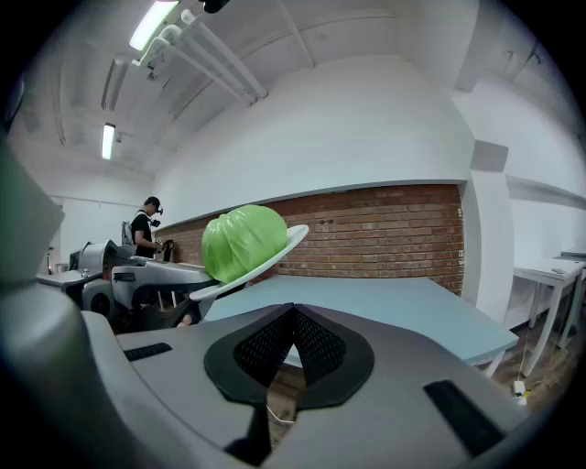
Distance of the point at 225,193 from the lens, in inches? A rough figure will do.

Around 52 inches

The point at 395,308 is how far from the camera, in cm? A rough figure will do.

Around 46 centimetres

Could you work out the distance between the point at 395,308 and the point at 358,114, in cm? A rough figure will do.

Around 130 centimetres

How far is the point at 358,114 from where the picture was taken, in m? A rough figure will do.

Around 0.82 metres

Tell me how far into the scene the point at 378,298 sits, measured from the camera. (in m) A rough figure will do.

Around 0.58 metres

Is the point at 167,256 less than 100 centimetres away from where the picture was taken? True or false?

False

